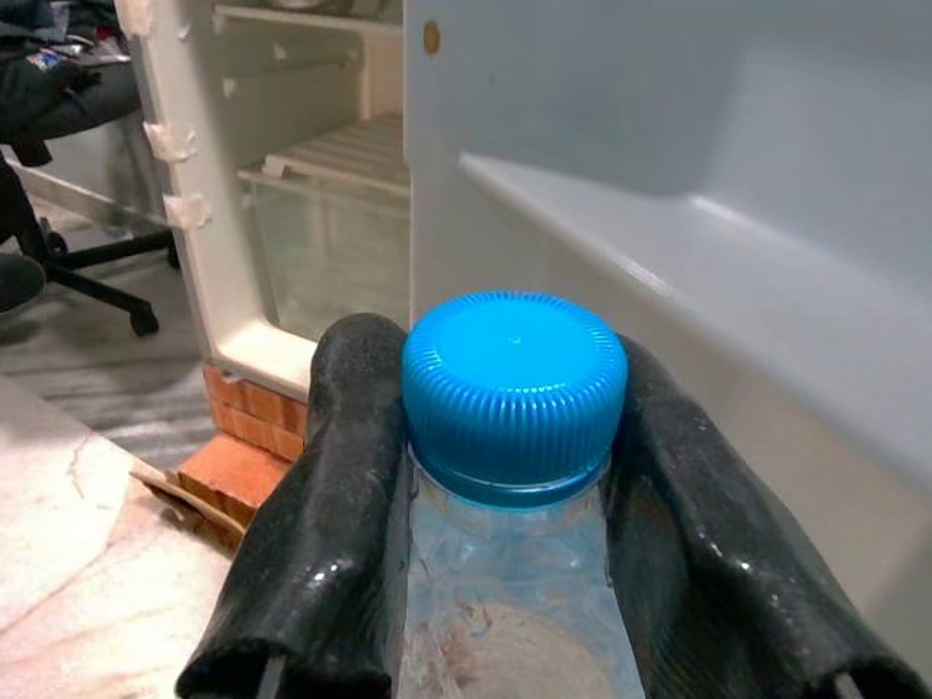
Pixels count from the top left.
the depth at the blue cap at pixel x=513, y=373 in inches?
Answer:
3 inches
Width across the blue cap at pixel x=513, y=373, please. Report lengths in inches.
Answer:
1 inch
